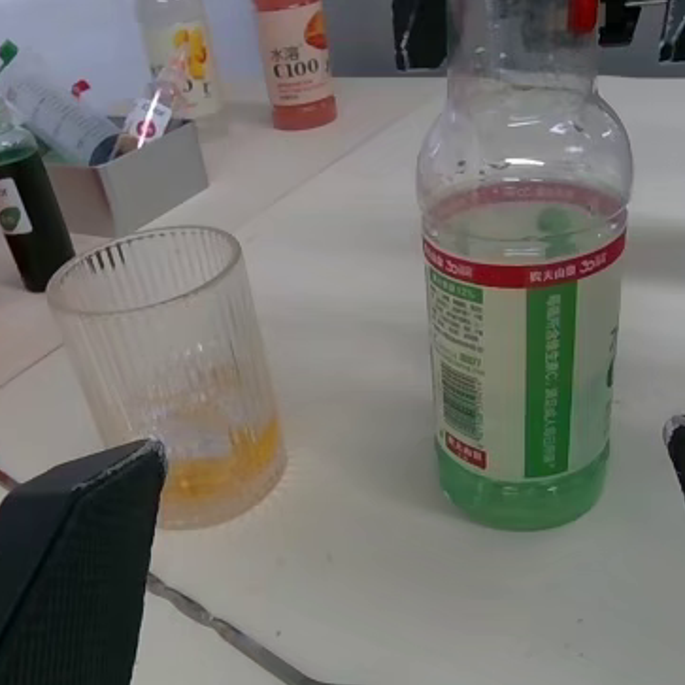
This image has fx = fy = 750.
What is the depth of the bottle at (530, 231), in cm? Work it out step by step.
Real size ≈ 5.8 cm
Edge pixels: (423, 231), (625, 231)
Apparent size = 625 − 423 = 202 px
Distance = focal length × real size ÷ apparent size = 750 × 5.8 ÷ 202 = 21.5 cm
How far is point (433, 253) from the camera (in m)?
0.226
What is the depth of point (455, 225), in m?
0.214
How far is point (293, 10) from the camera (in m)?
0.651
